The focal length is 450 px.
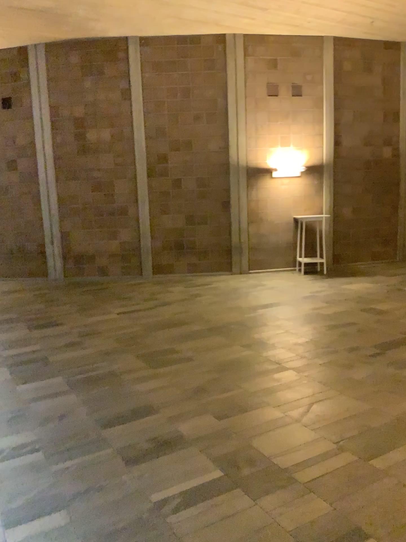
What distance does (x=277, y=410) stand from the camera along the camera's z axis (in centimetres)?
331

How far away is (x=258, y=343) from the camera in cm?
488

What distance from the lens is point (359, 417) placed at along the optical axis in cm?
319

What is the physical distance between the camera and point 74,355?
4656 mm

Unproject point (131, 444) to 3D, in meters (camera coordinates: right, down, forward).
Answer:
(-0.46, 1.16, 2.93)

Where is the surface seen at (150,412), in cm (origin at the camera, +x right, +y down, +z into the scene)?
(-39, 109, 335)

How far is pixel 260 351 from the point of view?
4.61 metres

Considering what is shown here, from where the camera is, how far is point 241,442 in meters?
2.90

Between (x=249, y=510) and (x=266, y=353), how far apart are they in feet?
7.61

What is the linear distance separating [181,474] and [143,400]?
1.04m

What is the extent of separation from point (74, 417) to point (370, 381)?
2394 mm

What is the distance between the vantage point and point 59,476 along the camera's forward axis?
2623 mm

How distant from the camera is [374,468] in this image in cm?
258

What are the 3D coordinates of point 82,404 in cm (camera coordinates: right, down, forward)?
(-94, 109, 354)

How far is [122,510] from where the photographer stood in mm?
2309
